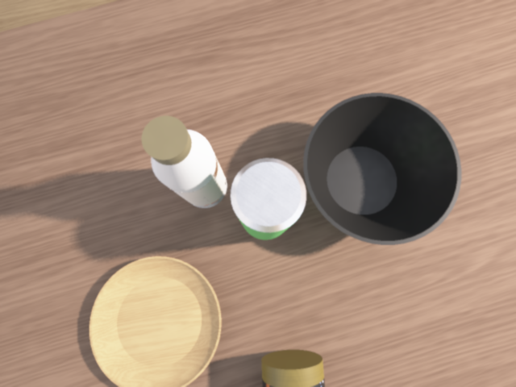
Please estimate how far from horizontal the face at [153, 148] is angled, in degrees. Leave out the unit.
0
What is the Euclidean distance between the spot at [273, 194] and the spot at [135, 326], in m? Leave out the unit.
0.222
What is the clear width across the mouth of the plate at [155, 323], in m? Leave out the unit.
0.127
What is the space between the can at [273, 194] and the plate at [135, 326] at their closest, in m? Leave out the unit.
0.063
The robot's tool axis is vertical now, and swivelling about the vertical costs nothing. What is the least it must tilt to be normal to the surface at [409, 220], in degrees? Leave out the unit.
63
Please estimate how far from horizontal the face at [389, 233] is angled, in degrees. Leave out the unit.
65
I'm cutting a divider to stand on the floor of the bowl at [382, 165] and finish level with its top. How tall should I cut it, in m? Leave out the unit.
0.060
